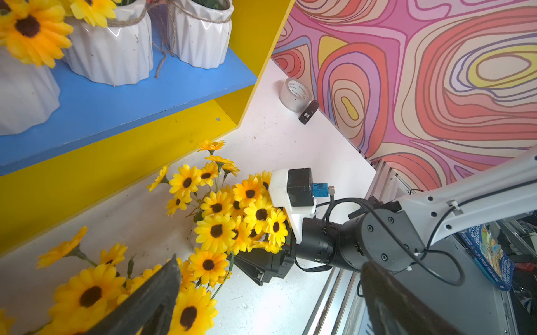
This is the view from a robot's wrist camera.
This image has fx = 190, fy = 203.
> Is the strip of image to the left of the twine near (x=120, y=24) wider than the strip to its right?
1. yes
2. no
2
> If the blue board near (x=101, y=109) were knocked straight sideways toward the farther of the photo's left and right edges, which edge would it head for, right or left?
1. right
2. left
1
> Which of the gripper's sides, right or left, faces the twine from the wrist camera's view?
1. left
2. right
1
